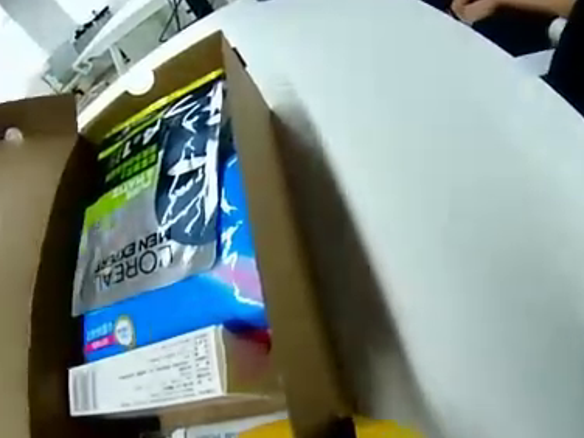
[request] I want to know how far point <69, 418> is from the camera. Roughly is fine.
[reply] 13 cm
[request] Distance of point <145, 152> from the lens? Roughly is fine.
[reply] 21 cm
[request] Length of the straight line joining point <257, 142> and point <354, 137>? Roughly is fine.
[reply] 9 cm
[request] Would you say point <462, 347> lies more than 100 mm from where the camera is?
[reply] yes
